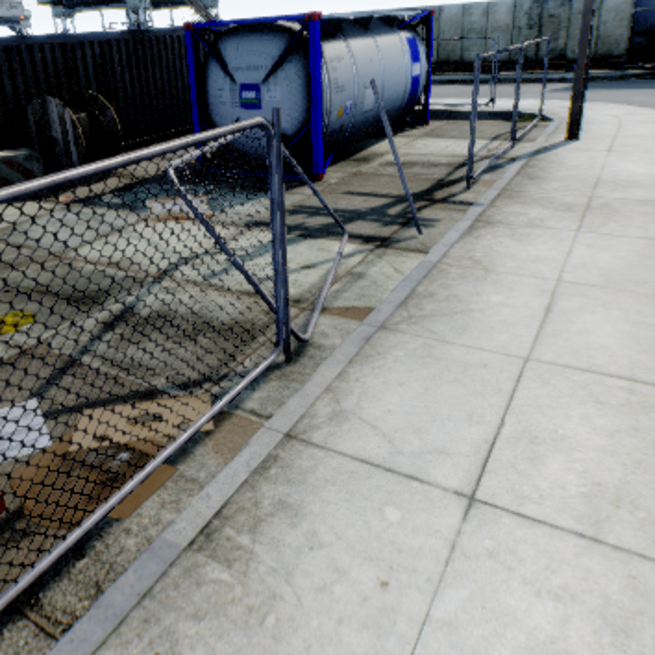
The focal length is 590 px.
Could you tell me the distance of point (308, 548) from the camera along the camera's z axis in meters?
3.56

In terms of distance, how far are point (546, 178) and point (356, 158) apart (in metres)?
4.04

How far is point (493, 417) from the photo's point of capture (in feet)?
15.4

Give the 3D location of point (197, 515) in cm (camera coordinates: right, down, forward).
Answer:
(-83, 115, 375)

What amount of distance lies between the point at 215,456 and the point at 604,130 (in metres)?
14.2

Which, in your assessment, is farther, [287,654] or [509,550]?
[509,550]

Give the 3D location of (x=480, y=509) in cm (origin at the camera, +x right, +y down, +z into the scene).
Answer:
(89, 107, 387)

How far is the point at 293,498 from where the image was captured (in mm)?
3898

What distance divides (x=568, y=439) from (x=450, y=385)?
3.07 ft

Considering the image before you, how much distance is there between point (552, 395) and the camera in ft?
16.2

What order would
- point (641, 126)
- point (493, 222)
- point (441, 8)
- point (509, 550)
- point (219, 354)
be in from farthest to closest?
point (441, 8)
point (641, 126)
point (493, 222)
point (219, 354)
point (509, 550)

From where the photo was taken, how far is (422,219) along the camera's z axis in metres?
8.99

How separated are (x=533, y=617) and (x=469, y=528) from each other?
0.58m

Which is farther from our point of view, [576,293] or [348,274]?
[348,274]

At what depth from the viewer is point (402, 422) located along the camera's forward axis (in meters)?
4.61

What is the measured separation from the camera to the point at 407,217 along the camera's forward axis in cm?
909

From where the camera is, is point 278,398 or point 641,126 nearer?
point 278,398

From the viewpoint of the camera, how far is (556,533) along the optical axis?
372cm

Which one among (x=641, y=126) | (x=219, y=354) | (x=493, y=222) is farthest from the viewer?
(x=641, y=126)

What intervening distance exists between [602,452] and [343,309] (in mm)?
2743

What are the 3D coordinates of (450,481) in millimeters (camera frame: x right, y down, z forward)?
(757, 965, 4070)

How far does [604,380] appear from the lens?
5140 mm

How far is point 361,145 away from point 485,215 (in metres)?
6.21
